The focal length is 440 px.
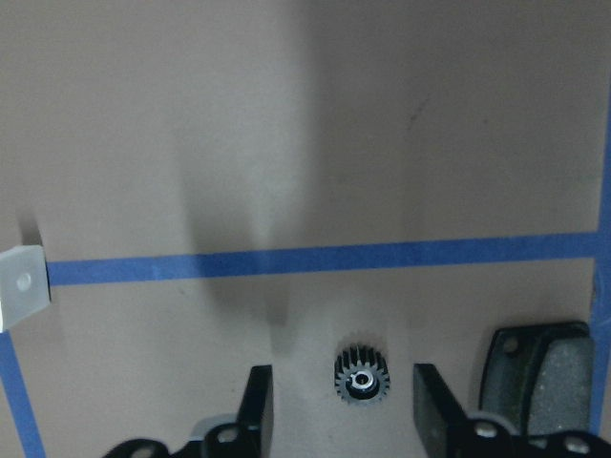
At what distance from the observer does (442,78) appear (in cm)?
14.9

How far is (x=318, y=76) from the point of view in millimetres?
150

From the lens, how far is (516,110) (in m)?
0.151

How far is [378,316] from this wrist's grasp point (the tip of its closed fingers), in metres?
0.032

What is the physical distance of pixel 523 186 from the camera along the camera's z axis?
159 mm

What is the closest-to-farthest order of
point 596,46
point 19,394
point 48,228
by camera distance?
point 596,46
point 48,228
point 19,394

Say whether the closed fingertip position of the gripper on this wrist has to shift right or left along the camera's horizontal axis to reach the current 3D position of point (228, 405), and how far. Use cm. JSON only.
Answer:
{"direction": "left", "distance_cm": 4.6}

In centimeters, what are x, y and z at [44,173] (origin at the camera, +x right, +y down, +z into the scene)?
(-9.7, -2.1, 16.3)

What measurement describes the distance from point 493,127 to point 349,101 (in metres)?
0.050

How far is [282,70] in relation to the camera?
15.0 centimetres

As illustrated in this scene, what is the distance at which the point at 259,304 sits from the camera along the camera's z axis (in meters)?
0.175

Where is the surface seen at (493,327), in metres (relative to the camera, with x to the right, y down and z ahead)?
(0.073, 0.038, 0.175)

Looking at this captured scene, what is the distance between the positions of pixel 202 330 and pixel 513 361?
0.123 metres

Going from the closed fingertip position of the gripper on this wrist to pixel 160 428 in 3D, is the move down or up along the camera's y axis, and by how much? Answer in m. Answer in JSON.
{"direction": "down", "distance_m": 0.029}

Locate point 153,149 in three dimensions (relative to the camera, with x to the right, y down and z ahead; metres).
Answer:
(-0.056, -0.029, 0.159)

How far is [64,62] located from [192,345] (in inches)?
4.52

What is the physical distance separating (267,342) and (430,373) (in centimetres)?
6.6

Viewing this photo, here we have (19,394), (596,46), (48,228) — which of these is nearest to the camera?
(596,46)

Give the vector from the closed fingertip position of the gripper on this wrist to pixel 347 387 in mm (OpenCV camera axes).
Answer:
(3, 5, 14)

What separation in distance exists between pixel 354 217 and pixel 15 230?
130 millimetres

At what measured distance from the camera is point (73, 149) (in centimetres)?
16.0

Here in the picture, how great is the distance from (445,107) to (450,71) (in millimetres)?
12

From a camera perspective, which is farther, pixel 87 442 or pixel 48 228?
pixel 87 442

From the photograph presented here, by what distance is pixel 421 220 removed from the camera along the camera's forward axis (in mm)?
163

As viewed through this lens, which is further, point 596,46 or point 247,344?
point 247,344

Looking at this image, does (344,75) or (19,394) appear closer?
(344,75)

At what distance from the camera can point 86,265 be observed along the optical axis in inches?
6.79
